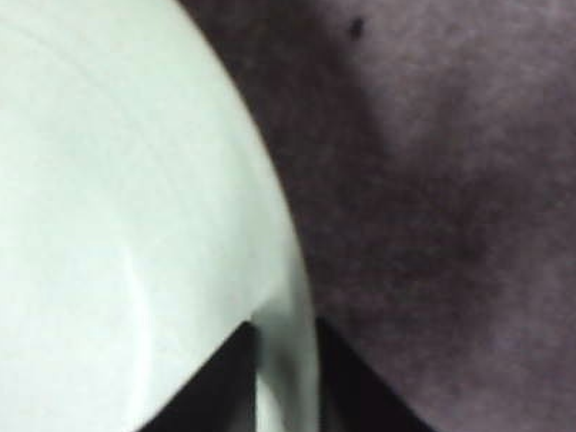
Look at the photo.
In this image, the depth of the spot at pixel <482, 274> is roughly 0.117 m.
The spot at pixel <193, 407> and the spot at pixel <482, 274> are 0.057 m apart.
The estimated depth of the spot at pixel <69, 285> from the camera is 0.140 m.
Looking at the spot at pixel <352, 146> and the spot at pixel <193, 407>, the one further back is the spot at pixel <352, 146>.
Taking depth into account, the spot at pixel <551, 421> and the spot at pixel <69, 285> are 0.099 m apart.
The segment joining the spot at pixel <352, 146> and the spot at pixel <174, 104> has a length of 0.035 m.
